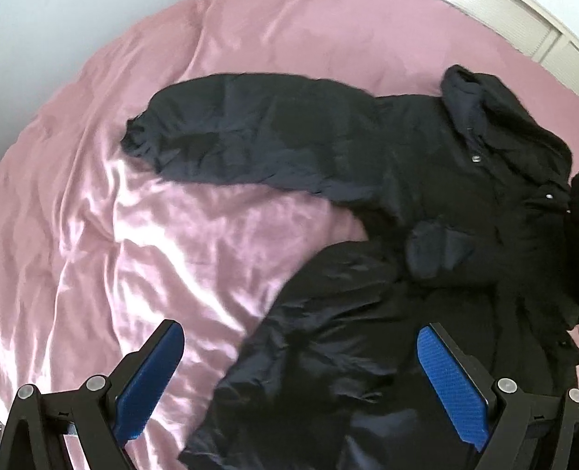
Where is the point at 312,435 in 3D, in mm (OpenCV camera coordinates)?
(20, 188, 222)

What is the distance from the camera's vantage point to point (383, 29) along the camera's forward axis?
0.566m

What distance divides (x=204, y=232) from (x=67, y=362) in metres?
0.238

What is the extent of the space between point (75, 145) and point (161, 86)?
165 mm

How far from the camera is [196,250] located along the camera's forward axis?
0.306m

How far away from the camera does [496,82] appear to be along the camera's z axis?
0.487 meters

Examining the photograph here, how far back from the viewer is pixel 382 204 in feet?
1.091

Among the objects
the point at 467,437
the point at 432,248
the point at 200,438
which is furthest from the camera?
the point at 432,248

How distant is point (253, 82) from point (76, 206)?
0.961 feet

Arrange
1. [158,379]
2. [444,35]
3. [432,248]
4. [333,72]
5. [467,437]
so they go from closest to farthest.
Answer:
[467,437], [158,379], [432,248], [333,72], [444,35]

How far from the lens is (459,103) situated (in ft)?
1.227

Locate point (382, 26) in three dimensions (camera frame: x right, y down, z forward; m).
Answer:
(0.231, -0.537, 0.569)

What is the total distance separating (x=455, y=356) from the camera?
78mm

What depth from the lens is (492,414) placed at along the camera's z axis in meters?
0.053

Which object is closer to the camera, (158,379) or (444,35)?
(158,379)

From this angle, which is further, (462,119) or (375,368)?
(462,119)

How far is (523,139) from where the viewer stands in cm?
43.3

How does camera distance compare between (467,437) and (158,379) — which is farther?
(158,379)

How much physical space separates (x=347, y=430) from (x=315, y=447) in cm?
3.6

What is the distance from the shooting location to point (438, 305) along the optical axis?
0.302 meters

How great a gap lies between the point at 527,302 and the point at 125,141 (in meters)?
0.601

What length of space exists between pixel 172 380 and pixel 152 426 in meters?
0.064

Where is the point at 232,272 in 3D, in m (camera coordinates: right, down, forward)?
(-0.061, 0.041, 0.305)
